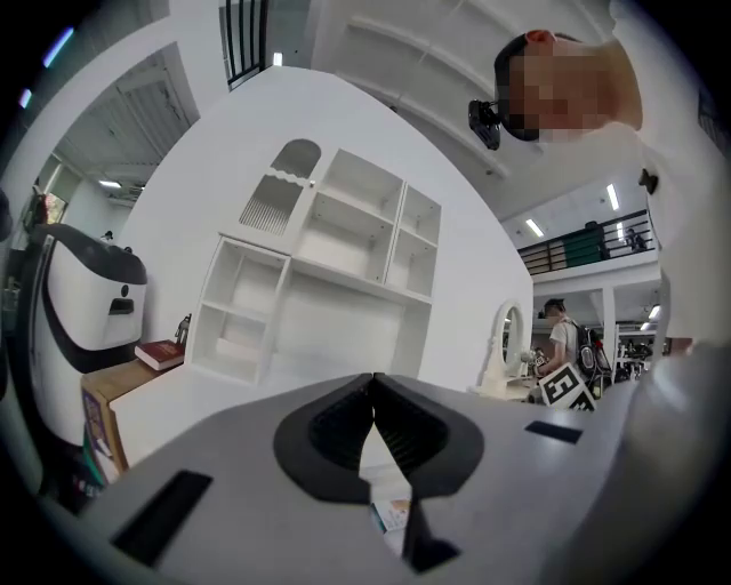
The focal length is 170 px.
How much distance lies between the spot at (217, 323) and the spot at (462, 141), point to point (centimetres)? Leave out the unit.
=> 594.6
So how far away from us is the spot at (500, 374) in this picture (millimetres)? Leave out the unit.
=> 1253
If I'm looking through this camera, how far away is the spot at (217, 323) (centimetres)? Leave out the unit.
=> 63.4
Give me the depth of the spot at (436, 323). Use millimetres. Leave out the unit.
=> 1121
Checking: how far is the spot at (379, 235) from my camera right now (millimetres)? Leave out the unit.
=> 945
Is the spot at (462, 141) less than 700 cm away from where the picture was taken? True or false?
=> True
